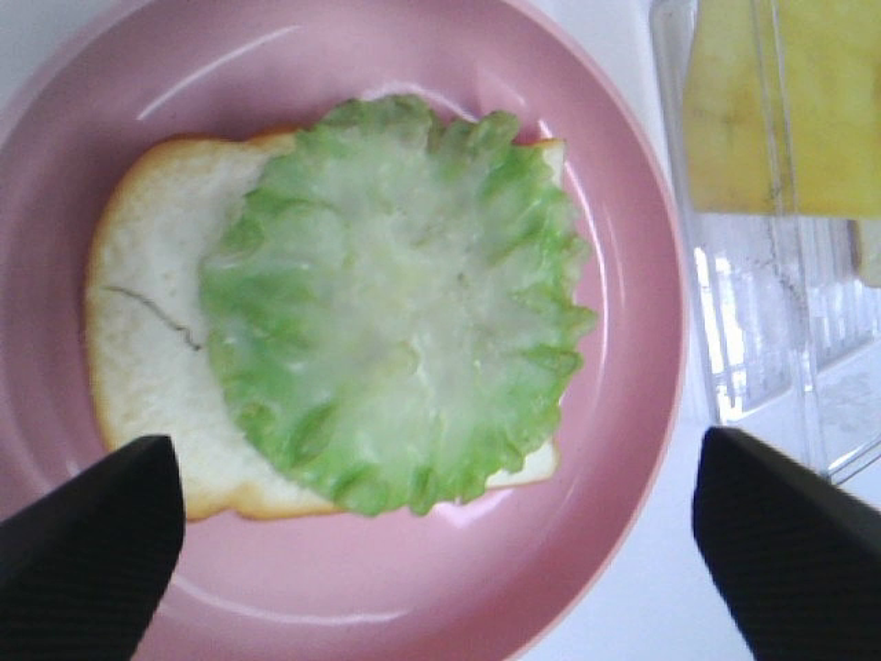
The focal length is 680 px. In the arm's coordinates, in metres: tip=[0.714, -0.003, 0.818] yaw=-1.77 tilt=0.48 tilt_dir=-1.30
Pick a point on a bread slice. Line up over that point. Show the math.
Bread slice: at (175, 200)
Where the gripper would land: (337, 391)
Error right in the picture ~ -0.035 m
Error up in the picture ~ 0.047 m
Picture right, in the arm's axes = (cos(yaw), sin(yaw)) = (cos(-1.77), sin(-1.77)) = (-0.198, -0.980)
Picture up, in the arm's axes = (-sin(yaw), cos(yaw)) = (0.980, -0.198)
Move = error right * picture right + error up * picture up = -0.035 * (-0.198, -0.980) + 0.047 * (0.980, -0.198) = (0.053, 0.025) m
Target = tip + move = (0.714, -0.003) + (0.053, 0.025) = (0.767, 0.022) m
Length of the move = sqrt(0.053**2 + 0.025**2) = 0.059 m
Lined up already (within 0.02 m)? 0.059 >= 0.02, so no
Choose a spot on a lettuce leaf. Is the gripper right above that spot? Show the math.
Lettuce leaf: at (395, 322)
Where the gripper would land: (337, 391)
Error right in the picture ~ 0.017 m
Error up in the picture ~ 0.017 m
Picture right, in the arm's axes = (cos(yaw), sin(yaw)) = (cos(-1.77), sin(-1.77)) = (-0.198, -0.980)
Picture up, in the arm's axes = (-sin(yaw), cos(yaw)) = (0.980, -0.198)
Move = error right * picture right + error up * picture up = 0.017 * (-0.198, -0.980) + 0.017 * (0.980, -0.198) = (0.013, -0.020) m
Target = tip + move = (0.714, -0.003) + (0.013, -0.020) = (0.727, -0.023) m
Length of the move = sqrt(0.013**2 + (-0.020)**2) = 0.024 m
Lined up (within 0.02 m)? 0.024 >= 0.02, so no
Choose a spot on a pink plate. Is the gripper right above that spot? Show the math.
Pink plate: at (460, 581)
Where the gripper would land: (337, 391)
Error right in the picture ~ 0.049 m
Error up in the picture ~ -0.077 m
Picture right, in the arm's axes = (cos(yaw), sin(yaw)) = (cos(-1.77), sin(-1.77)) = (-0.198, -0.980)
Picture up, in the arm's axes = (-sin(yaw), cos(yaw)) = (0.980, -0.198)
Move = error right * picture right + error up * picture up = 0.049 * (-0.198, -0.980) + (-0.077) * (0.980, -0.198) = (-0.085, -0.033) m
Target = tip + move = (0.714, -0.003) + (-0.085, -0.033) = (0.629, -0.036) m
Length of the move = sqrt((-0.085)**2 + (-0.033)**2) = 0.091 m
Lined up (within 0.02 m)? 0.091 >= 0.02, so no
